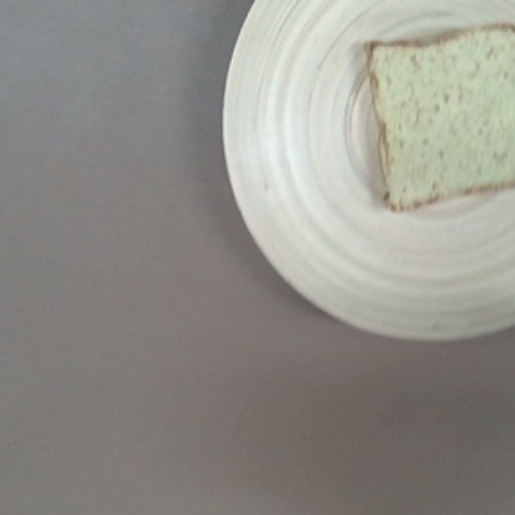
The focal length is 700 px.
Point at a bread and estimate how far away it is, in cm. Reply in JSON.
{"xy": [481, 112], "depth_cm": 48.1}
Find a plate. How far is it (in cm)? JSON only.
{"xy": [314, 209], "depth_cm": 50.7}
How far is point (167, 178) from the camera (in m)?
0.519
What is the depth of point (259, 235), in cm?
49.5
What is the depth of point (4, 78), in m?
0.492
